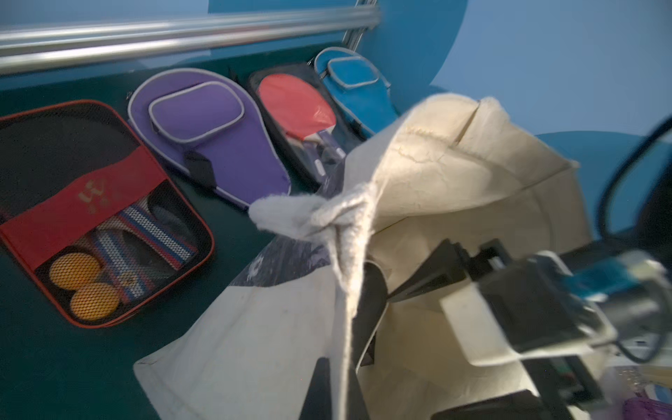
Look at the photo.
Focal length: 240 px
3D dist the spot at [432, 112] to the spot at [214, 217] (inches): 12.7
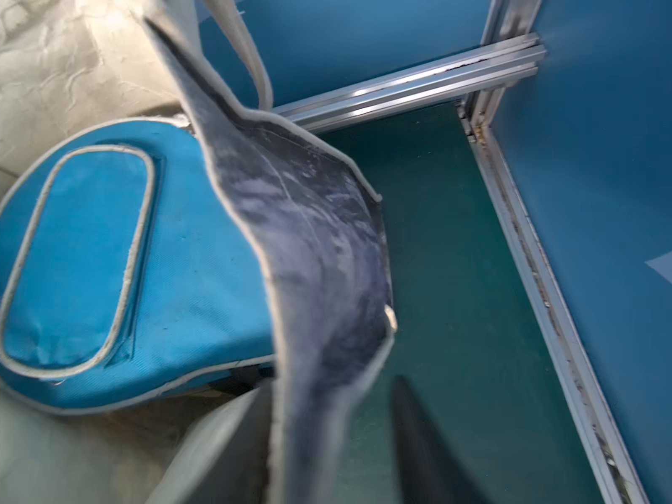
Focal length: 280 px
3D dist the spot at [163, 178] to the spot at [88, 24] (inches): 4.2
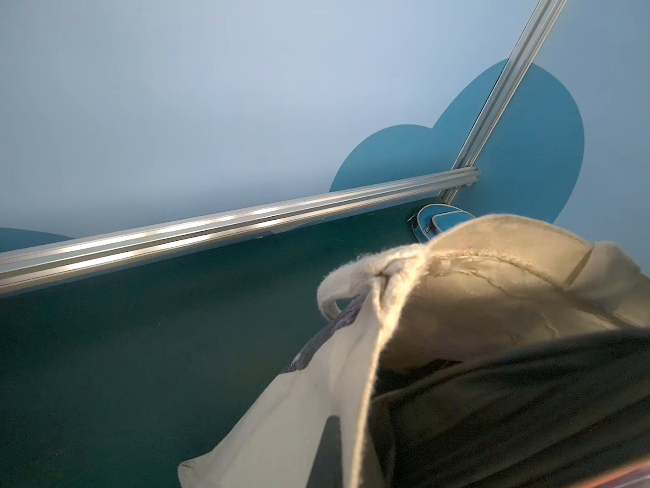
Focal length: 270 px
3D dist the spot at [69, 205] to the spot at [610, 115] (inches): 33.9
